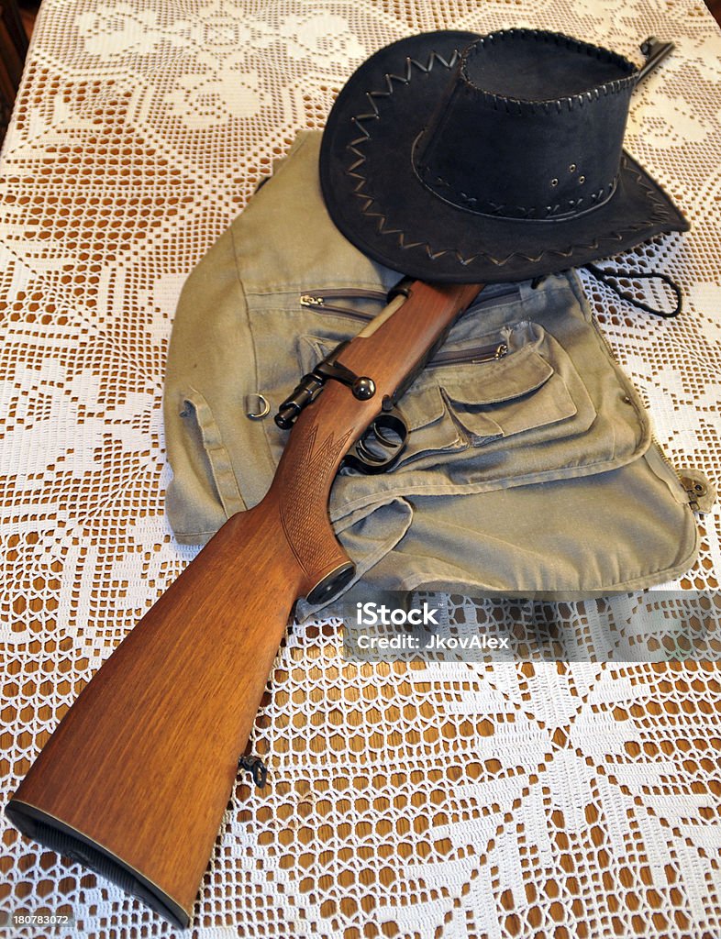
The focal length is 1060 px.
extra camera distance the hat crown at [527, 127] compared to the rifle at [217, 637] (mm) = 124
extra depth of the leather cowboy hat at [489, 156] over the rifle butt plate at [94, 859] (mm) = 218
distance camera to the hat brim at [436, 223] (mm) = 986
d(the rifle at [217, 637], the leather cowboy hat at [489, 156]) (mm) = 491
